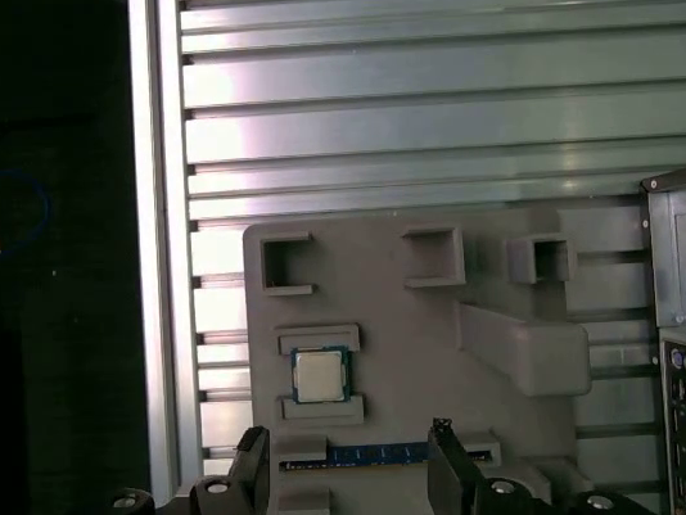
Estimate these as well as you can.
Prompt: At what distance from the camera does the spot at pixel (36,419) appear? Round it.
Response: Looks like 120 centimetres.

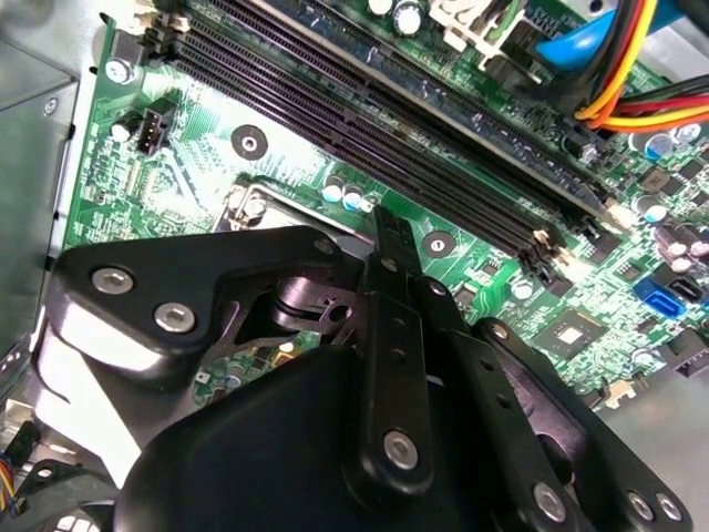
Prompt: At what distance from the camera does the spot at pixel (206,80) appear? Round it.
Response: Looks like 13 centimetres.

